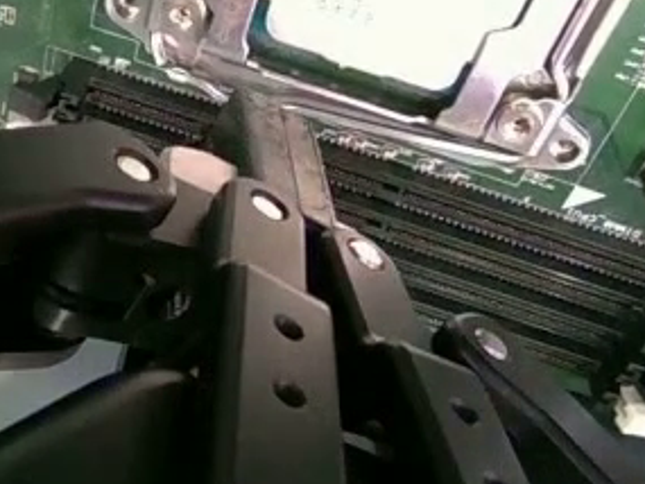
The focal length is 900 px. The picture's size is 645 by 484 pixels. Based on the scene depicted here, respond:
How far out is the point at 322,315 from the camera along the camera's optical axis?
3.91 inches

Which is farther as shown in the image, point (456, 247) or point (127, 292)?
point (456, 247)

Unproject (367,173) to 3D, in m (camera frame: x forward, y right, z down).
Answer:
(0.197, 0.009, -0.015)

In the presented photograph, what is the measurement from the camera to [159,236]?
109 mm

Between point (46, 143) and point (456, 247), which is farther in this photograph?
point (456, 247)

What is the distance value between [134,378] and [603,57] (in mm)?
126

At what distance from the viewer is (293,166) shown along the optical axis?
139 mm

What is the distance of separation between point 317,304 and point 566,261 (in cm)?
11.8

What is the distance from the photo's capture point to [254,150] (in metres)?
0.137

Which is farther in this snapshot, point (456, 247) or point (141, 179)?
point (456, 247)

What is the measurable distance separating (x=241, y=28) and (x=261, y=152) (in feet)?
0.152

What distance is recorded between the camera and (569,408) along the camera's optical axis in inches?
4.68

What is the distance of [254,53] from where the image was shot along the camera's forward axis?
17.9 centimetres

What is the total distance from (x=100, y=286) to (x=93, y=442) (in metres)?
0.034

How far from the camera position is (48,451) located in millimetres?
71

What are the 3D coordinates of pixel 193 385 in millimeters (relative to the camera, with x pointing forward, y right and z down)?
(88, -13, 14)

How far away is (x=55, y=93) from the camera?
0.179 m

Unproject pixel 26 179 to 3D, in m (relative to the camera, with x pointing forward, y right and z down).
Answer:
(0.095, -0.032, -0.007)

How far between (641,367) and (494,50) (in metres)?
0.081

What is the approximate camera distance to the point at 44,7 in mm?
182

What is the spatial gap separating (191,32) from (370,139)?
0.045m
